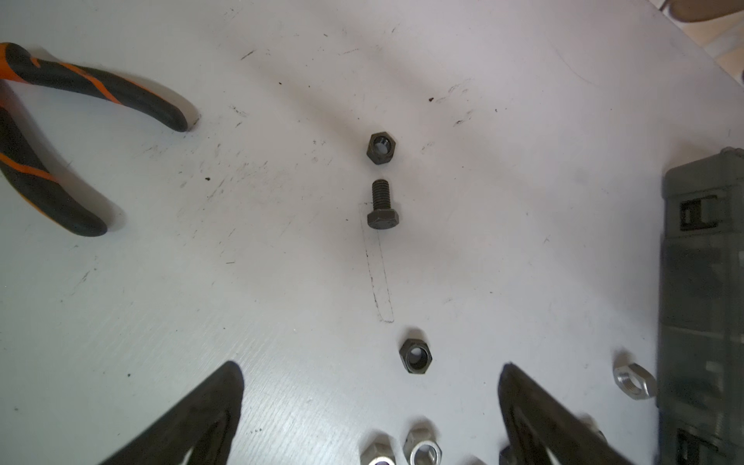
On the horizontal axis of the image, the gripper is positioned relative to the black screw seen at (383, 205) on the left.
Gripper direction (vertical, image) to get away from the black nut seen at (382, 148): down.
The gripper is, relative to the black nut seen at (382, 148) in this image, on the left.
